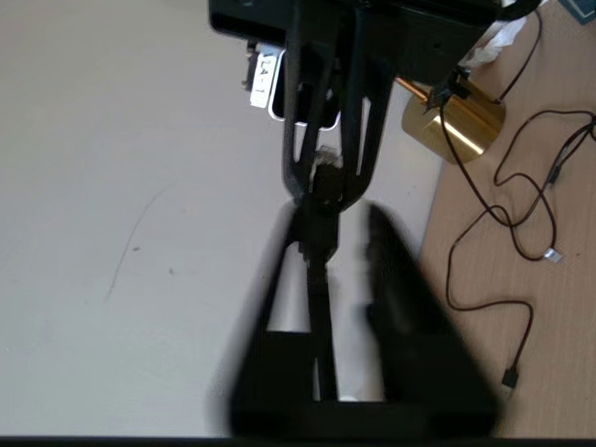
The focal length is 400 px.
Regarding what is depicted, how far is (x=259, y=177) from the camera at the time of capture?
0.565m

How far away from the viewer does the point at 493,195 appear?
56.5 centimetres

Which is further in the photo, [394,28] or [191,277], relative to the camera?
[191,277]

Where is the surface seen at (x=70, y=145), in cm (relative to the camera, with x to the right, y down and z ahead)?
(-26.7, -9.2, 47.6)

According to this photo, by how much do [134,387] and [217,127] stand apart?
340 mm

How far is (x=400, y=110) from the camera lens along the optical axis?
699mm

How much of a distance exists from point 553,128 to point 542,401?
0.339m

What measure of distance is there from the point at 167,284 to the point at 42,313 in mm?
131

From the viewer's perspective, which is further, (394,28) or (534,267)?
(534,267)

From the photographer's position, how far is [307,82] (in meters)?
0.152

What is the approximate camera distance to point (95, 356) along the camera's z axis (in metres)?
0.438

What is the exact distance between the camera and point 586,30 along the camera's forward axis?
0.536 metres

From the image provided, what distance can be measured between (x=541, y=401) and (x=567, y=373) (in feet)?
0.125

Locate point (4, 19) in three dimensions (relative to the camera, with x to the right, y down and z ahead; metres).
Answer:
(-0.346, -0.241, 0.479)

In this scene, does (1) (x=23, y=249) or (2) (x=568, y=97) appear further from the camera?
(2) (x=568, y=97)

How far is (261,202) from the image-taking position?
0.559 m

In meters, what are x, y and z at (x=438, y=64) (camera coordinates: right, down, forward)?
(0.066, -0.075, 0.188)

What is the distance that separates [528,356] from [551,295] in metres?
0.071

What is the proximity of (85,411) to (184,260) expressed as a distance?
0.192 metres

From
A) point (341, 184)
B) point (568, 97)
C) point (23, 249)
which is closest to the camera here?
point (341, 184)

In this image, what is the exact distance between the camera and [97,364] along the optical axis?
437 mm

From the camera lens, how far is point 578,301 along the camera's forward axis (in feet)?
1.332

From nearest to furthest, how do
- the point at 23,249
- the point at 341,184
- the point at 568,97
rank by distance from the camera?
the point at 341,184 < the point at 23,249 < the point at 568,97
